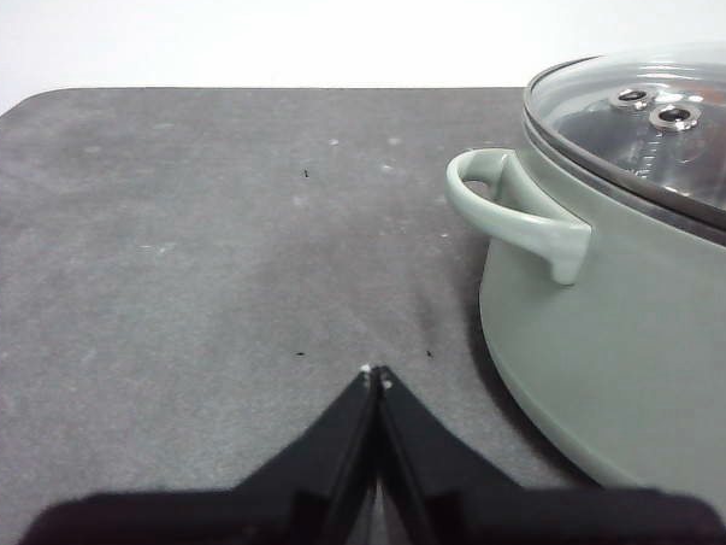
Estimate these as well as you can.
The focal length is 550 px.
Which is at a greater distance from the camera, point (319, 384) or the pot @ (620, 334)?
Answer:
Point (319, 384) is deeper.
between point (364, 428) and point (137, 435) which is further from camera
Answer:
point (137, 435)
Point (123, 21) or point (173, 269): which one is farther away from the camera?
Answer:
Point (123, 21), it's more distant.
How far is the pot @ (620, 334) located from point (672, 286) in centimetres?
Answer:
They're about 2.7 cm apart.
Depth to point (672, 286), please. I need it in centimetres.
Answer:
The camera is 16.9 cm from point (672, 286).
How far is point (364, 428) from point (194, 478) in centimetres?
Answer:
I get 17.3 cm.
How much distance separates the camera from point (194, 478) in centimetres?
Answer:
24.4 cm or so.
